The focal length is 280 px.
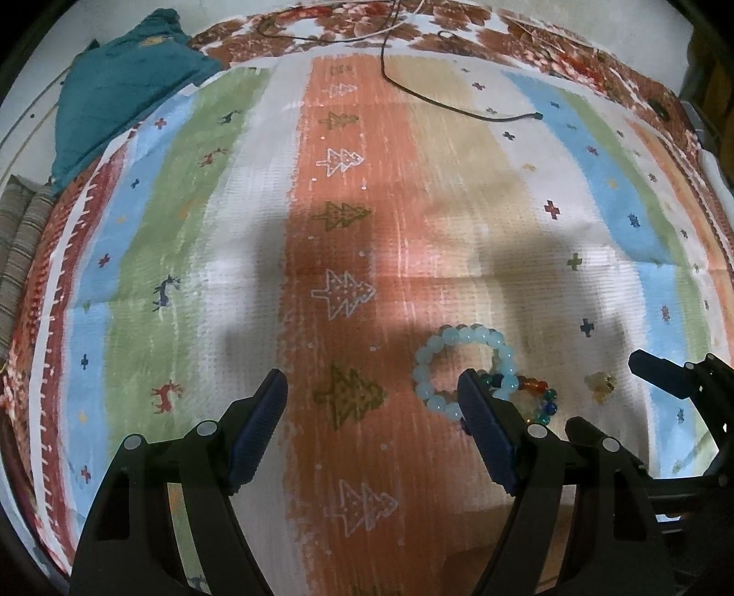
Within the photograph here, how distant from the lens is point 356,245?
0.194m

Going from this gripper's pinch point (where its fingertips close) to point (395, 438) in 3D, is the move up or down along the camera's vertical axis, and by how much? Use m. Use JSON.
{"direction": "down", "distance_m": 0.044}

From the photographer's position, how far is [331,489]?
0.442 feet

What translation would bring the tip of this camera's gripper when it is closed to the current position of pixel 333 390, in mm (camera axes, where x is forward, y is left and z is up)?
(29, 23, -17)

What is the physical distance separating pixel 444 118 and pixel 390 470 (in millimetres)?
323

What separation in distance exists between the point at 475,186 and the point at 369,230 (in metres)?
0.105

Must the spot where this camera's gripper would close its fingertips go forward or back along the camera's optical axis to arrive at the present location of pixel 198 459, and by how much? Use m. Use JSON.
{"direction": "back", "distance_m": 0.073}

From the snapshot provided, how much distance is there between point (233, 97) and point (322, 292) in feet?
1.090

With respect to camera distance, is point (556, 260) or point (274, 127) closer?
point (556, 260)

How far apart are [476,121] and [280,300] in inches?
11.06

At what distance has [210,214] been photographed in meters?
0.203

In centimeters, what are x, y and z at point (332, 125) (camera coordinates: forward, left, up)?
(24.4, 4.0, 18.0)

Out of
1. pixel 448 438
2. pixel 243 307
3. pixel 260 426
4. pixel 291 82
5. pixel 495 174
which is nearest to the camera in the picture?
pixel 260 426

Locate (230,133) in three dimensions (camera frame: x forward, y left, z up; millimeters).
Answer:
(247, 160, 191)

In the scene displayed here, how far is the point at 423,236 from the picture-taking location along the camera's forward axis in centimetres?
19.9

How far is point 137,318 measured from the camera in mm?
174

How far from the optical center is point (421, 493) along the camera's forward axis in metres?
0.137

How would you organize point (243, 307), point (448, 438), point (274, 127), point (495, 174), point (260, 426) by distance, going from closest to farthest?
1. point (260, 426)
2. point (448, 438)
3. point (243, 307)
4. point (495, 174)
5. point (274, 127)

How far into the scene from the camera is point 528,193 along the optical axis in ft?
0.708

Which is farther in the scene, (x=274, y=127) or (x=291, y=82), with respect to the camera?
(x=291, y=82)

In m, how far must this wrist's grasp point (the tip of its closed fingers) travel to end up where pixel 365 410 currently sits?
0.038

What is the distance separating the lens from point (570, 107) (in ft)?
0.975

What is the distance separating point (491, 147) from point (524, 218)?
9.4cm

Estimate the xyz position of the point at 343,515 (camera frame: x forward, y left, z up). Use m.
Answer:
(0.128, 0.016, -0.122)

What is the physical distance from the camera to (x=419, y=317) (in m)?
0.179

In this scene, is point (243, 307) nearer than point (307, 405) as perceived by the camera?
No

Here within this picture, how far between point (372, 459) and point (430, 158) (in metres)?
0.243
